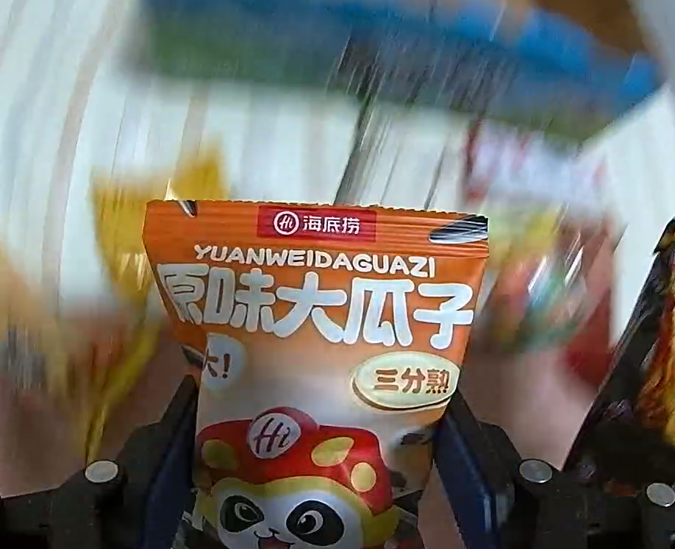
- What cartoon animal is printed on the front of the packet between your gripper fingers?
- A panda in a red hat
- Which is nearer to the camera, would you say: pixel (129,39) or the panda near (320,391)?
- The panda near (320,391)
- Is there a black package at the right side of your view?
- Yes, there is.
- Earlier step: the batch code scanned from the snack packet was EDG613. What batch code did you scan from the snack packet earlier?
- EDG613
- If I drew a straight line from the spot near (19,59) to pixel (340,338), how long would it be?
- 26.8 centimetres
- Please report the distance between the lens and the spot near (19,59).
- 20.4 centimetres
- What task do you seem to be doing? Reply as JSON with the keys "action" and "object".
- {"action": "picking up or moving", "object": "orange snack packet"}
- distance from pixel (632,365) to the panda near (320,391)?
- 11.6 centimetres
